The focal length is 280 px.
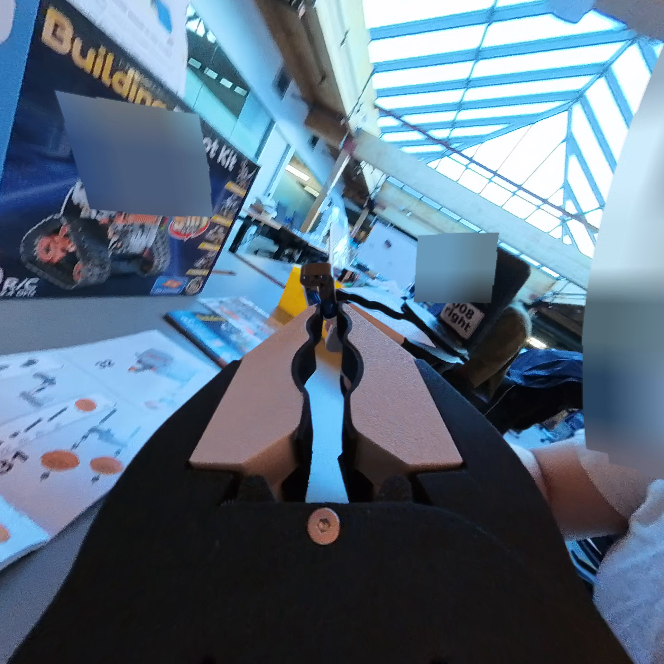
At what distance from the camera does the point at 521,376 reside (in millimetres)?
1291

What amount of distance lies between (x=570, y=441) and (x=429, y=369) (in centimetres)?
40.6

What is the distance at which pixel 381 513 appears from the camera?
0.052 metres

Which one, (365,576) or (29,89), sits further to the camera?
(29,89)

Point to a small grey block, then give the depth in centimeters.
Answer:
(316,275), 12.9 centimeters

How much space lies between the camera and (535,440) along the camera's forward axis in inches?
121.20

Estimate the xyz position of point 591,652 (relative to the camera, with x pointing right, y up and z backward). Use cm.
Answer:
(3.7, -4.6, -4.0)

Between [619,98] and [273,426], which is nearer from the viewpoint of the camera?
[273,426]

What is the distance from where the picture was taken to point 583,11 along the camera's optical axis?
169.5 centimetres

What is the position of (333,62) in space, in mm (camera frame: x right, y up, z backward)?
(19, 4128, -4271)

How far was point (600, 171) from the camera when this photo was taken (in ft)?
15.888

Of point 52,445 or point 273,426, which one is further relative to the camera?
point 52,445

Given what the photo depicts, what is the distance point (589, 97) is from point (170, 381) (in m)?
7.151

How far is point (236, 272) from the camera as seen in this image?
71.4cm

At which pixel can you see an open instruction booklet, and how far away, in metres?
(90, 402), 0.196 metres

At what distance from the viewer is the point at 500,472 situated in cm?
6.2

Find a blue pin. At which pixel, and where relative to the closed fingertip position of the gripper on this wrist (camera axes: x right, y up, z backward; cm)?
(325, 307), offset (-0.3, -0.2, 1.9)

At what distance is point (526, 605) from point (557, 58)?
6.948 meters

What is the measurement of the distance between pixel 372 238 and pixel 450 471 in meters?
4.224

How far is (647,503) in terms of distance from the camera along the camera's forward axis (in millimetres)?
260
